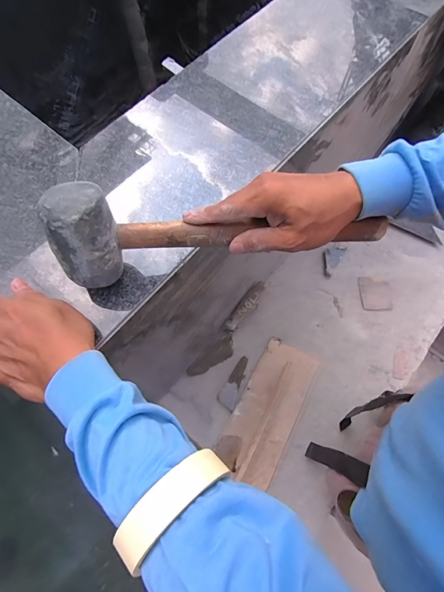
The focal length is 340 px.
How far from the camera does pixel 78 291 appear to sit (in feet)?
1.212

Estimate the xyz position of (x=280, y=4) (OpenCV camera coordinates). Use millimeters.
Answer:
(98, -486, 560)

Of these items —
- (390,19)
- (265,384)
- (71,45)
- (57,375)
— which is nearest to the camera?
(57,375)

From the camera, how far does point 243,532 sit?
0.730ft

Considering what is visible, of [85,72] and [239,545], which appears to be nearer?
[239,545]

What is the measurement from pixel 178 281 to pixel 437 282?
76.9 cm

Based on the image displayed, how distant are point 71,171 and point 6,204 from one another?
90 millimetres

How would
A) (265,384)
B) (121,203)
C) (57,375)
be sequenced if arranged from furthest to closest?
(265,384) → (121,203) → (57,375)

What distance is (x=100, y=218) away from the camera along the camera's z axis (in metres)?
0.295

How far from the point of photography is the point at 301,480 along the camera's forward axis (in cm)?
69.1

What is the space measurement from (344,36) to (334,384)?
659mm

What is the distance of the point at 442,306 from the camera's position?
0.847 meters

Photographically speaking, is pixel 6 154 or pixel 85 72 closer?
pixel 6 154

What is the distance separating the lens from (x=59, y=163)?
44.2 cm

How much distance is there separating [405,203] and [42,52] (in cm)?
182.5

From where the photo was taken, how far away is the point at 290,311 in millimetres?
837

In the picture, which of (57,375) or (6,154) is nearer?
(57,375)

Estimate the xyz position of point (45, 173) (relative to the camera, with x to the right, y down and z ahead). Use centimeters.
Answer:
(-22.9, -15.9, 43.6)

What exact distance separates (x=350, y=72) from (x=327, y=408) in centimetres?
64.2

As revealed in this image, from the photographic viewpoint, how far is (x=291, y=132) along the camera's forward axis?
0.458 m

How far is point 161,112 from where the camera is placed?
18.51 inches

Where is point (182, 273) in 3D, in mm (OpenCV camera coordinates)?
(-48, -27, 407)

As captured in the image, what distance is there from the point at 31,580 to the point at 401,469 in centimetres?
101.0
